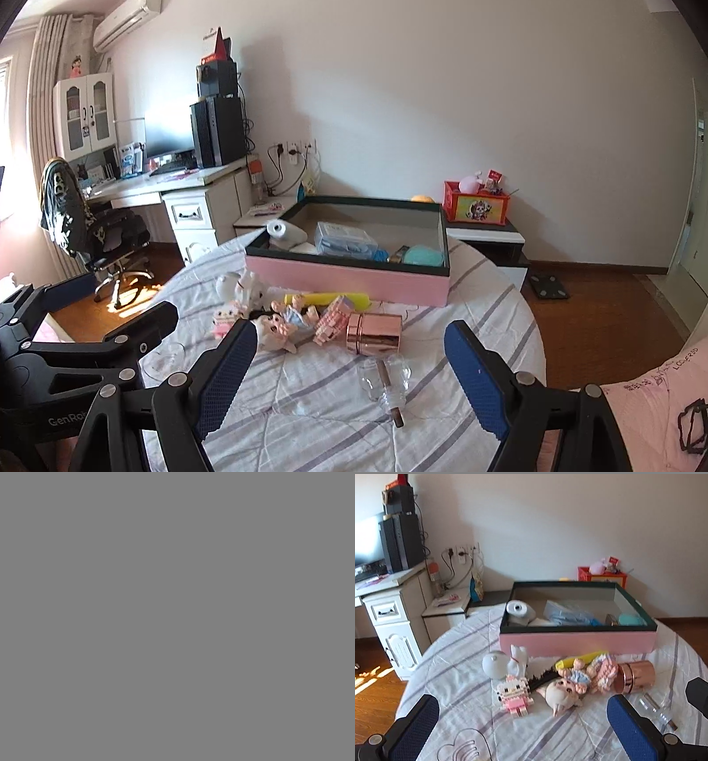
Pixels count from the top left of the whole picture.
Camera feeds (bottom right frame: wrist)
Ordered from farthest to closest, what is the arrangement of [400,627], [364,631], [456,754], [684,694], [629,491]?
1. [364,631]
2. [629,491]
3. [400,627]
4. [684,694]
5. [456,754]

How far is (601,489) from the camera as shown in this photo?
126.8 centimetres

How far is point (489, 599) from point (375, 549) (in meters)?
0.994

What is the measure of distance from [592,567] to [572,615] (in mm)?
1143

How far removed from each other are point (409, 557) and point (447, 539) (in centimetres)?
35.0

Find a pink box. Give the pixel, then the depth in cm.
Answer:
[576, 641], 33.2 cm

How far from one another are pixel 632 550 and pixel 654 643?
1.457 meters

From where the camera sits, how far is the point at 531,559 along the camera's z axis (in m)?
1.482

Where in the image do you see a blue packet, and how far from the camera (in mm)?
(569, 613), 387 mm

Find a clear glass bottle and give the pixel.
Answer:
(658, 712)

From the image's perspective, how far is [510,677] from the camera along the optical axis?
272 mm

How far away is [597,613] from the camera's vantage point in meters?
0.478

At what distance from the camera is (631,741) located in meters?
0.072

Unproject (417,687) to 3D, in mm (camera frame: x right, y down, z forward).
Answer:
(-182, 108, 273)

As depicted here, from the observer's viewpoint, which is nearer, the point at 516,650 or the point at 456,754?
the point at 456,754

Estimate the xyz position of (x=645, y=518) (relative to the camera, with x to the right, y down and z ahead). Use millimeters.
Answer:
(964, -858, 1373)

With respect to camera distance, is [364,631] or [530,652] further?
[364,631]

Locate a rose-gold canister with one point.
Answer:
[637,676]

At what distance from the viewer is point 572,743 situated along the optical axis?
0.645 ft

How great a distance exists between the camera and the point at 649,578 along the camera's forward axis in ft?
5.304

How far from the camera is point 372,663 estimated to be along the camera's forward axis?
4.504 ft
